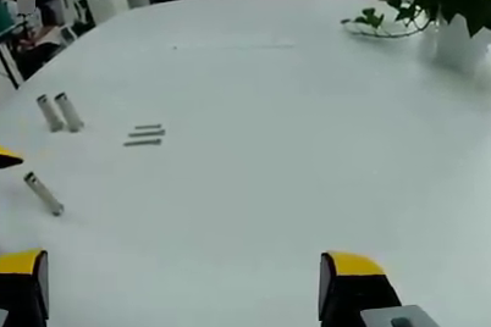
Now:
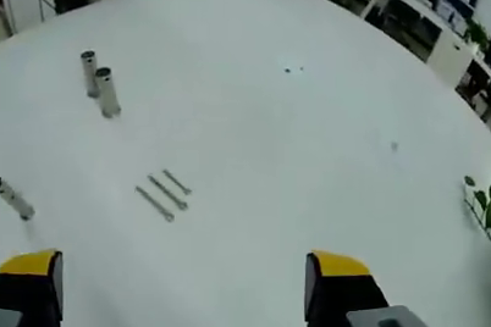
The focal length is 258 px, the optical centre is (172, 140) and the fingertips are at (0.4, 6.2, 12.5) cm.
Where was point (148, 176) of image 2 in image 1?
[128, 135]
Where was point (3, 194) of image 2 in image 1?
[33, 185]
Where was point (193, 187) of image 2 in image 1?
[161, 121]
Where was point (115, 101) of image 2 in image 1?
[77, 118]
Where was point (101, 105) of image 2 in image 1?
[68, 127]
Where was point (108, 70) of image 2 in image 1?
[63, 94]
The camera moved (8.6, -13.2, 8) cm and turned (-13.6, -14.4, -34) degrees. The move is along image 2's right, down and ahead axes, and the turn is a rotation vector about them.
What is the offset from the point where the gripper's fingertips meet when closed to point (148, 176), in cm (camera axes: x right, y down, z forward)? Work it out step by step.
Same point in image 1: (128, 135)
Lens distortion: small
Corrected for the turn = (128, 135) rotated by (13.6, 14.4, 34) degrees = (218, 70)
Disparity in y = 70 - 176 = -106 px
Pixels from centre = 70 - 140 = -70 px
Depth = (focal length * move down - pixels from centre * move ahead) / disparity = (258 * (-13.2) - (-70) * 8) / (-106) = (-3405.6 - (-560)) / (-106) = -2845.6 / (-106) = 26.8 cm
Right of the camera = (x - centre x) * depth / focal length = (148 - 172) * 26.8 / 258 = -2.5 cm
Down from the camera = (y - centre y) * depth / focal length = (176 - 140) * 26.8 / 258 = 3.7 cm
From the fingertips = (right, down, depth) - fingertips = (-2.5, 3.7, 26.8) - (0.4, 6.2, 12.5) = (-2.9, -2.5, 14.3) cm
Between the fingers? no
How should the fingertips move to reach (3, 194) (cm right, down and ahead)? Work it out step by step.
Same point in image 1: (33, 185)
Lens distortion: too large to triangulate
Depth: about 18.8 cm
Right of the camera: about -14.9 cm
Down from the camera: about 4.8 cm
From the fingertips = (right, down, depth) - fingertips = (-14.9, 4.8, 18.8) - (0.4, 6.2, 12.5) = (-15.3, -1.4, 6.3) cm
Between the fingers? no
